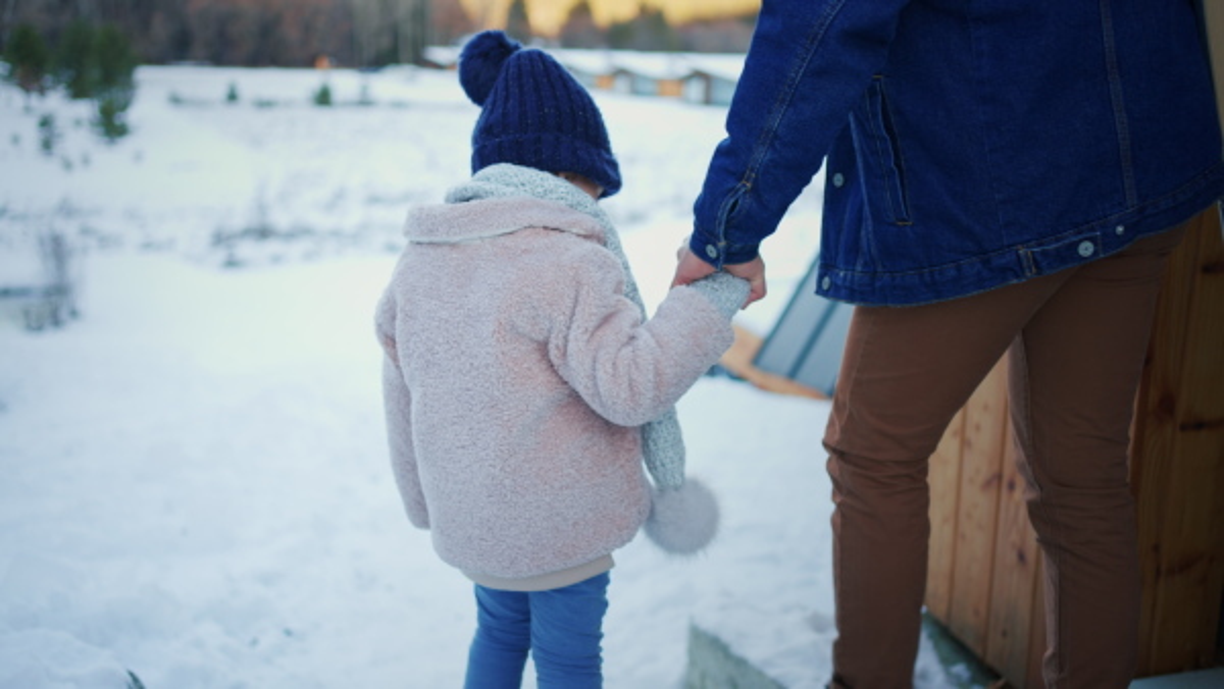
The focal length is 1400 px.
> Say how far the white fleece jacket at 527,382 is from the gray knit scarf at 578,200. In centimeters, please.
Around 23 cm.
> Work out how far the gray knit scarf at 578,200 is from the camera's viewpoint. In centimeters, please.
Around 167 cm.
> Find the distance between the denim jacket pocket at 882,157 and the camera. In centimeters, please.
Around 152 cm.
